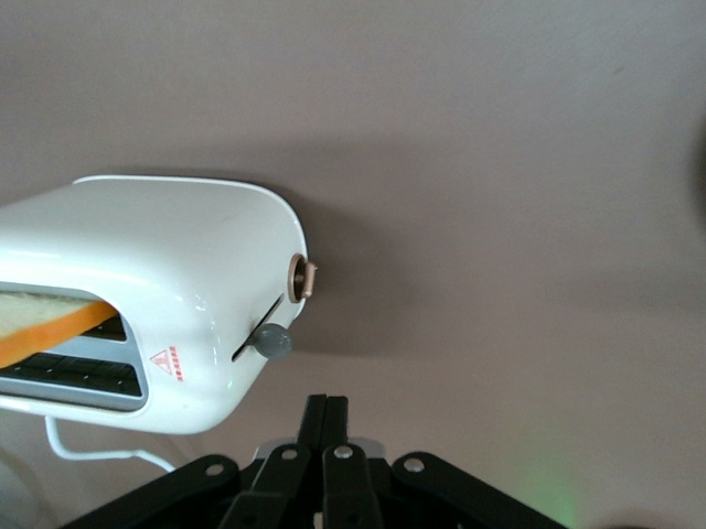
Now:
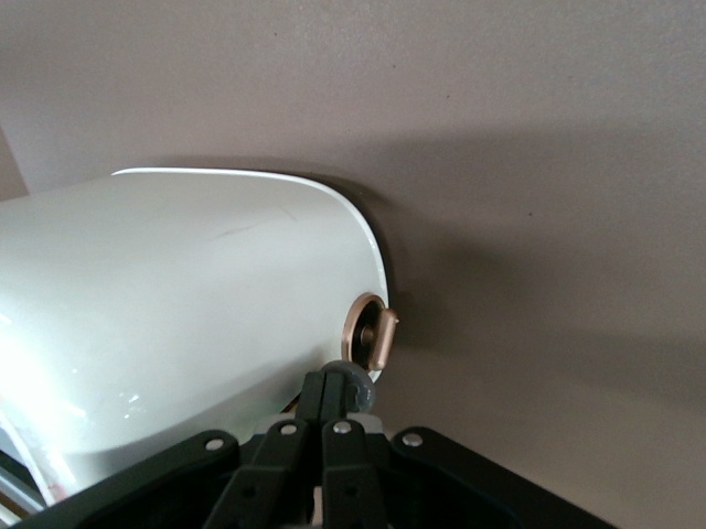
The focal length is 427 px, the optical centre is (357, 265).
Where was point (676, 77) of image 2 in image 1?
[445, 140]
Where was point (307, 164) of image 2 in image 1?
[248, 174]
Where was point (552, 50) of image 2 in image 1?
[391, 121]
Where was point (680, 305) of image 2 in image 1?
[455, 249]
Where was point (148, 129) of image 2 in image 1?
[110, 142]
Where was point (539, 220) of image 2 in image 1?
[389, 208]
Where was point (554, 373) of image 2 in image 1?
[401, 292]
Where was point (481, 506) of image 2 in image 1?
on the gripper
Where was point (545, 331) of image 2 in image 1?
[395, 268]
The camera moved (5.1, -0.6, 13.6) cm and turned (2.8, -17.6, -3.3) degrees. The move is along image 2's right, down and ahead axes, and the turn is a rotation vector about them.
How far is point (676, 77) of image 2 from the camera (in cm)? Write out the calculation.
In image 1: (445, 140)
Lens distortion: small
Without the rotation = (445, 140) rotated by (-2.8, 17.6, 3.3) degrees = (601, 158)
Disparity in y = 158 − 77 = 81 px
Pixels from centre = 158 − 265 = -107 px
Depth = (focal length × move down − pixels from centre × move ahead) / disparity = (427 × (-0.6) − (-107) × 13.6) / 81 = (-256.2 − (-1455.2)) / 81 = 1199 / 81 = 14.8 cm
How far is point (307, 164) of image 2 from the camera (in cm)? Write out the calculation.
In image 1: (248, 174)
Lens distortion: small
Without the rotation = (248, 174) rotated by (-2.8, 17.6, 3.3) degrees = (386, 196)
Disparity in x = 386 − 307 = 79 px
Pixels from centre = 386 − 357 = 29 px
Depth = (focal length × move right − pixels from centre × move ahead) / disparity = (427 × 5.1 − 29 × 13.6) / 79 = (2177.7 − 394.4) / 79 = 1783.3 / 79 = 22.6 cm
